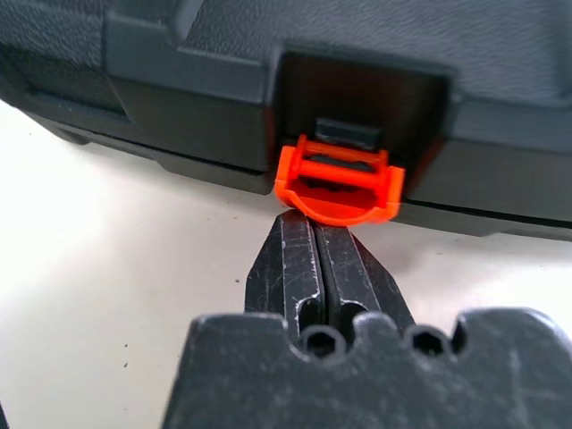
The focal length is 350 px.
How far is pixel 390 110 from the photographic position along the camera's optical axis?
72 millimetres

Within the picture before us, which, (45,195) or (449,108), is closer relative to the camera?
(449,108)

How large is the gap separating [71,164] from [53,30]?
7.1 centimetres

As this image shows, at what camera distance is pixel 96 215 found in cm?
12.5

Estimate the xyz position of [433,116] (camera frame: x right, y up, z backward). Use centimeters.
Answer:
(2.9, 1.9, -6.9)

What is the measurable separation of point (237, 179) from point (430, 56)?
0.201ft

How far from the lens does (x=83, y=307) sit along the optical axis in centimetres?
11.5

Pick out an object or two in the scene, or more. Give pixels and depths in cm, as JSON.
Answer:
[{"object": "orange latch", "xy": [337, 184], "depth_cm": 8.6}]

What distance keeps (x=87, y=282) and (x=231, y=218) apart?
0.052m

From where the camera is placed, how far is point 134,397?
0.106m

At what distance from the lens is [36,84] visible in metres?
0.088

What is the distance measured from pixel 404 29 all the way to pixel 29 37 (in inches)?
2.98

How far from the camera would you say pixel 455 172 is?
0.237 feet

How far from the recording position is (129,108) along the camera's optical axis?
0.076m

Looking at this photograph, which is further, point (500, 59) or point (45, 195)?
point (45, 195)

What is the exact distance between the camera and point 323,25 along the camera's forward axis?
6.5 centimetres

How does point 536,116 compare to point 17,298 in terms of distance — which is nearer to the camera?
point 536,116

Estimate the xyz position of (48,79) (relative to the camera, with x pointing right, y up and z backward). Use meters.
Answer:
(-0.056, 0.031, -0.083)
